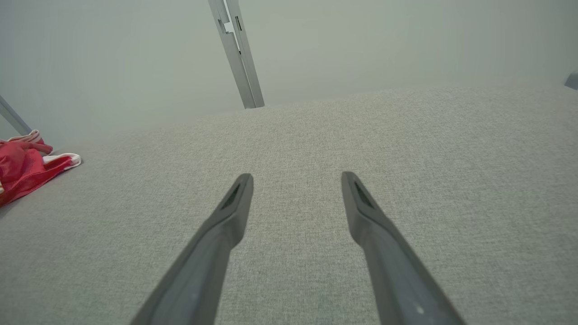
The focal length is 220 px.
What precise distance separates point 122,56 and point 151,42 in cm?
12.1

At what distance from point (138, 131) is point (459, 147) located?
0.526 meters

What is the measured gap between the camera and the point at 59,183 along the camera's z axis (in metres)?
0.331

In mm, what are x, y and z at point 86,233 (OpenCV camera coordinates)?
(-220, 79, 235)

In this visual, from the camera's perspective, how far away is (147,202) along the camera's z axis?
251 mm

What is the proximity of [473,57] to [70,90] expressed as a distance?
1313 millimetres

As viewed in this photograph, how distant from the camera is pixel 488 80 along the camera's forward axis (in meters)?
0.356

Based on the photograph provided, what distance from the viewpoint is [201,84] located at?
28.43 inches

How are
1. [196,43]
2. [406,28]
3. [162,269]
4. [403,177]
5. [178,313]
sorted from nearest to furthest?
[178,313] < [162,269] < [403,177] < [406,28] < [196,43]

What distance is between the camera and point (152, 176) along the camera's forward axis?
0.289 meters

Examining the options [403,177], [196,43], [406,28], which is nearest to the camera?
[403,177]

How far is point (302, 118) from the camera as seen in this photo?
0.347m

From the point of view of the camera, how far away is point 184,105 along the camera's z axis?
2.542 feet

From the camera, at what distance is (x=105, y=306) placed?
0.564 feet

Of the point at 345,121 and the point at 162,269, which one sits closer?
the point at 162,269

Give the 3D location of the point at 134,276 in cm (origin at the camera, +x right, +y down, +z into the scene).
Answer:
(-13.1, 9.8, 18.6)

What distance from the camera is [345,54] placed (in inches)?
24.65

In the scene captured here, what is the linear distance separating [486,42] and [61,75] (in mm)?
1335

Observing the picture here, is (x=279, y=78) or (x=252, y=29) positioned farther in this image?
(x=279, y=78)

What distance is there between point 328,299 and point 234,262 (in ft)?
0.255

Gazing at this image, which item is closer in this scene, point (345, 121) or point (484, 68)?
point (345, 121)

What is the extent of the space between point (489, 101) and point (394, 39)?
15.09 inches

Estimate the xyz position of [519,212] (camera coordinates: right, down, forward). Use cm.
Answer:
(18.3, 4.1, 16.9)
